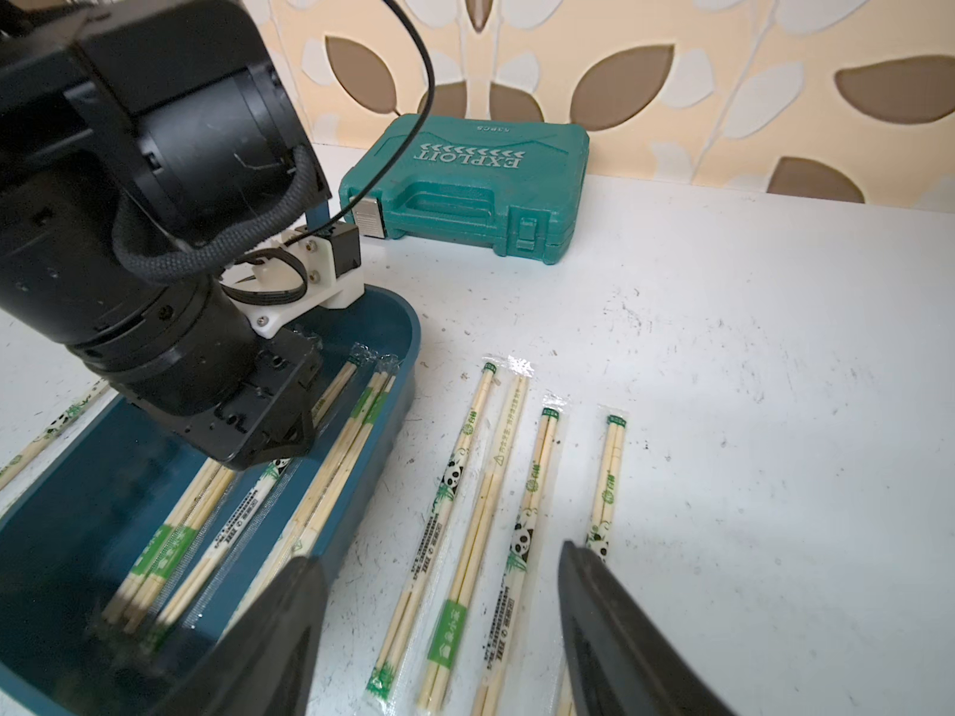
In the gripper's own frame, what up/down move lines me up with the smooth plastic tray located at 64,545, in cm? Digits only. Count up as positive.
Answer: -10.6
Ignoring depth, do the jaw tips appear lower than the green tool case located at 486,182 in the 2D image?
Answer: yes
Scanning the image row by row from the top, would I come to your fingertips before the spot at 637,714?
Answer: yes
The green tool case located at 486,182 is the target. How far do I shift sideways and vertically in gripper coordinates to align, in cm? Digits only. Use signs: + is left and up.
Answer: [-5.0, 4.9]
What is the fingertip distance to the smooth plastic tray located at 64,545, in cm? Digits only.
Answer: 25.5
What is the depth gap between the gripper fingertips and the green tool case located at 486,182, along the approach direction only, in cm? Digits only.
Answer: 37.1
